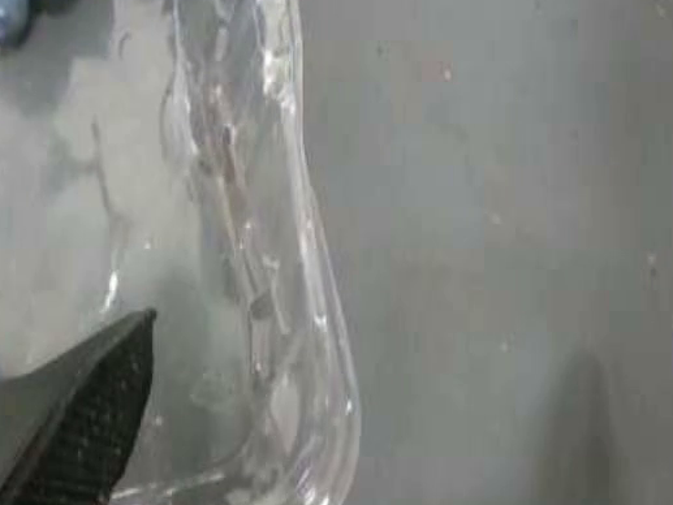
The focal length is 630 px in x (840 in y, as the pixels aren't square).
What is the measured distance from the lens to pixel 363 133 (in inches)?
6.79

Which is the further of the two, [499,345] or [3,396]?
[499,345]

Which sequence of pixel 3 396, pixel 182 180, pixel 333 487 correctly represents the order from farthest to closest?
pixel 182 180
pixel 333 487
pixel 3 396

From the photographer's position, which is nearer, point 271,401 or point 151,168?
point 271,401

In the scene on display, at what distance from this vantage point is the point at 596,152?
0.562 feet

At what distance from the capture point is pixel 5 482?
78 mm

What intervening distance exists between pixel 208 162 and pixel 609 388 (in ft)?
0.353

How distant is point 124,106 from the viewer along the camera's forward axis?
0.574 ft

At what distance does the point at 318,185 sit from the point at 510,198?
5.0 cm

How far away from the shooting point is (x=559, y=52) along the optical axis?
187 mm

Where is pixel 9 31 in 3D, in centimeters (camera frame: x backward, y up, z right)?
(-18.1, 4.5, -9.0)

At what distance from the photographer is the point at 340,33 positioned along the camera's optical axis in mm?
188

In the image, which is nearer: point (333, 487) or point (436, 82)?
point (333, 487)

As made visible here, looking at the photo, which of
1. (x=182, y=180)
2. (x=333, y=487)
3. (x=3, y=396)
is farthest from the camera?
(x=182, y=180)

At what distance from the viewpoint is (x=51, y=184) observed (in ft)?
0.537

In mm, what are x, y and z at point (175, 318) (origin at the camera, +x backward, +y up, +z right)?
(-148, -12, -37)

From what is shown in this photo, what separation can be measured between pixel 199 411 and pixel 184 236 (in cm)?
3.6

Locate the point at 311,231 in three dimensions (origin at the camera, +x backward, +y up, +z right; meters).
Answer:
(-0.159, 0.004, -0.006)

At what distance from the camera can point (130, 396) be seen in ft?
0.368

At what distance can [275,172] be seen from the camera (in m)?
0.166

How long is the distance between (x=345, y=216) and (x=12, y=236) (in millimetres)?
81

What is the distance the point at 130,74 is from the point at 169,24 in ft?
0.058

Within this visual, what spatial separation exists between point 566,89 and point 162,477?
0.134 metres
